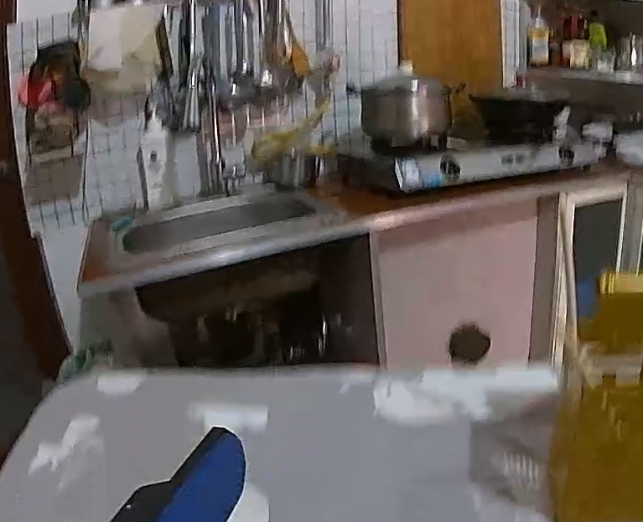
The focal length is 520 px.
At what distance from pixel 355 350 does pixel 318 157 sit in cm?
56.4

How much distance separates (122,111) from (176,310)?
642mm

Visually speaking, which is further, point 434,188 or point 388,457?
point 434,188

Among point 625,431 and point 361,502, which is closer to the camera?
point 625,431

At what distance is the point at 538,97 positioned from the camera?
135.0 cm

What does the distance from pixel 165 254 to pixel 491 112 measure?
3.326ft

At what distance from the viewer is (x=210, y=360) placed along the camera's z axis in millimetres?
1503

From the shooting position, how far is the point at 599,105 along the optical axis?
1921 millimetres

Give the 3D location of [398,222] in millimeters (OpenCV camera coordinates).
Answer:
(164, -83, 1101)

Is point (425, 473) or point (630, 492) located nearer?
point (630, 492)

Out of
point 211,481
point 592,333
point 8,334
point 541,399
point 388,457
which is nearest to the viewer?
point 211,481

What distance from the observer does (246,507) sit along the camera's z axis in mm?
364

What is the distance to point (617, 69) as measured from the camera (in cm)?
158.7

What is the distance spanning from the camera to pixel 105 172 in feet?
4.526

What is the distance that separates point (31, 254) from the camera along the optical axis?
135.2 cm

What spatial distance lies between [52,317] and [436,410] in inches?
52.98

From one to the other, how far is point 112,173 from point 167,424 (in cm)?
110.2

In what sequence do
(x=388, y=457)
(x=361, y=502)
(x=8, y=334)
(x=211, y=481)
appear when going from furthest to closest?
(x=8, y=334) > (x=388, y=457) > (x=361, y=502) > (x=211, y=481)

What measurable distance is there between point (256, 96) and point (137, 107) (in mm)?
347

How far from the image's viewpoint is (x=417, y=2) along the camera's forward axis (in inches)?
61.15

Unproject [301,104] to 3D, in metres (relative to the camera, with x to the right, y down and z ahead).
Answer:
(-0.075, -0.467, 1.517)

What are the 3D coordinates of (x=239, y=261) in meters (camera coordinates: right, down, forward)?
(-0.174, 0.001, 1.084)

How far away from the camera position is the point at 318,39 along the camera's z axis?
58.29 inches
